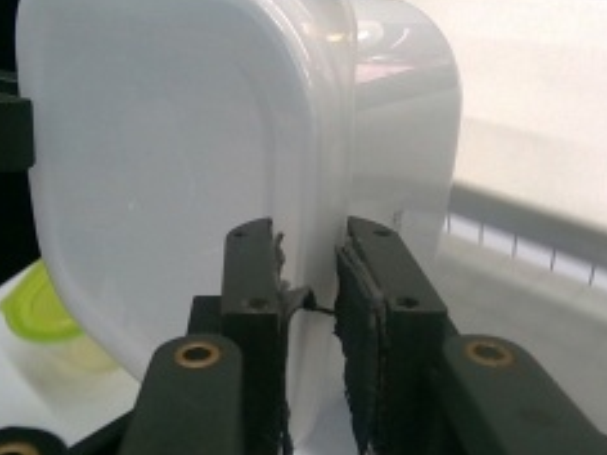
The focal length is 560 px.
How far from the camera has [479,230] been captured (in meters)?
0.429

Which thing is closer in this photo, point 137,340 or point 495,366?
point 495,366

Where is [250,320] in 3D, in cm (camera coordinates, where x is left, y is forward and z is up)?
(0.7, 7.4, -1.2)

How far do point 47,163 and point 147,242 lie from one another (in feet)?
0.167

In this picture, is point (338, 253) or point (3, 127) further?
point (3, 127)

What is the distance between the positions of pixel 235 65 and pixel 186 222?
0.181 ft

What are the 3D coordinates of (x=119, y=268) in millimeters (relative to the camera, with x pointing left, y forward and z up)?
(61, 181, -14)

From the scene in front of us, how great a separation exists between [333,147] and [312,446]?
0.924 ft

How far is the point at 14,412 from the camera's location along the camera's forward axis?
0.397 metres

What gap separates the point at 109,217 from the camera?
17.7 centimetres

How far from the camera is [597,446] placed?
0.056 meters

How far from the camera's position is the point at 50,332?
37.1 cm

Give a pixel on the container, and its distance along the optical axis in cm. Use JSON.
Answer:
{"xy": [191, 158], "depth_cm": 13.7}

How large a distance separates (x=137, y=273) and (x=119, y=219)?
0.018m

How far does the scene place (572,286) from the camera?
373 mm

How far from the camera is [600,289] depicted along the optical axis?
1.205 feet

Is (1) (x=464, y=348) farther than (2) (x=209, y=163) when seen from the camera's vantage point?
No

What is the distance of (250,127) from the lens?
0.112 metres
